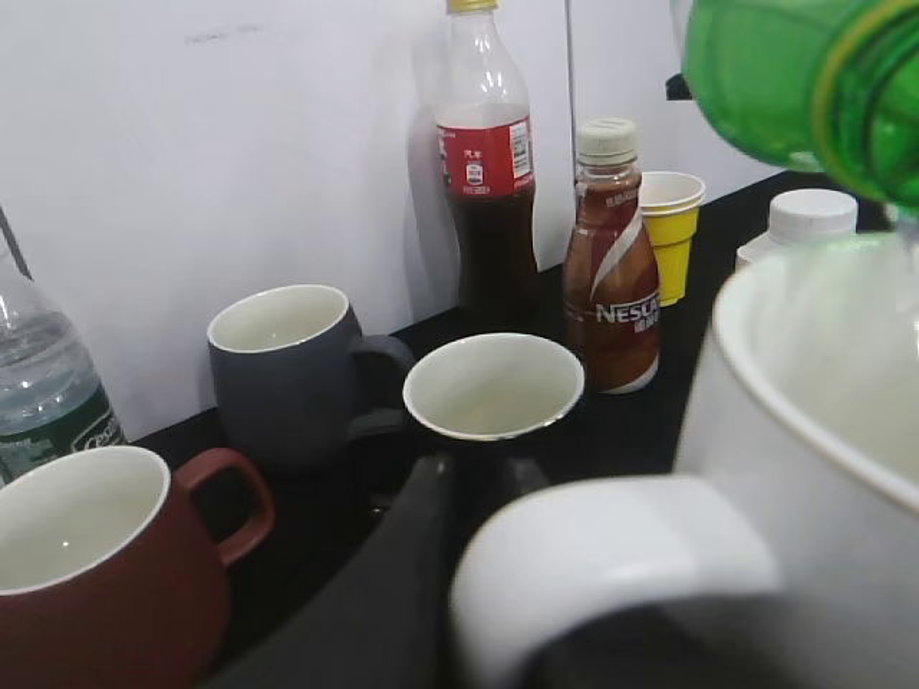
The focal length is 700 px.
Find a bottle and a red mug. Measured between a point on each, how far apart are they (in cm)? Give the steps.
Bottle: pixel (610, 283), depth: about 39.4 cm
Red mug: pixel (117, 584), depth: about 24.2 cm
Offset in the image plane: about 22.9 cm
Depth offset = 39.4 - 24.2 = 15.2 cm
Total distance = sqrt(offset in the image plane^2 + depth offset^2) = sqrt(22.9^2 + 15.2^2) = 27.5 cm
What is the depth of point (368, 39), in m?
0.428
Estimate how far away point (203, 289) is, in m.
0.423
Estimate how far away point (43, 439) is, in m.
0.326
